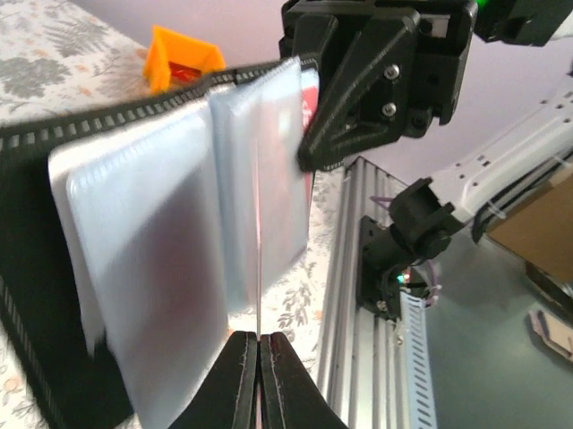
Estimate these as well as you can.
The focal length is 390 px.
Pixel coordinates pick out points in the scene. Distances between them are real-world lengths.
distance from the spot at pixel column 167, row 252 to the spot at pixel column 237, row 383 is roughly 5 cm
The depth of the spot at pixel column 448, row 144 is 81 cm.
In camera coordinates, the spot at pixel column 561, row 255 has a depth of 90 cm.
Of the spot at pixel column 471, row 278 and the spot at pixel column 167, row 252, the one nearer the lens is the spot at pixel column 167, row 252.
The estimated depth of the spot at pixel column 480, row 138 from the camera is 80 cm.
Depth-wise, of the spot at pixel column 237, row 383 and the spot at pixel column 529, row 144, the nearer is the spot at pixel column 237, row 383.
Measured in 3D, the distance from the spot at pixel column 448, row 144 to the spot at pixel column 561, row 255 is 37 cm.
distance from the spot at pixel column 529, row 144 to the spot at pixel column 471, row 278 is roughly 35 cm
